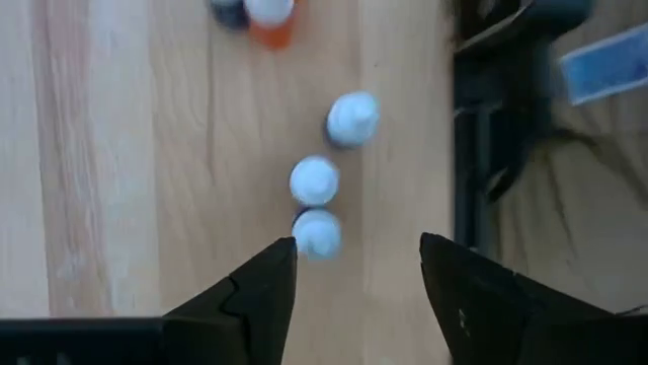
Right now, the small bottle @ 354,115 is 43 mm from the gripper tips.
Relative to the jaws and in their own frame, the white cap @ 316,175 is 14 mm left, 18 mm up and 18 mm forward.
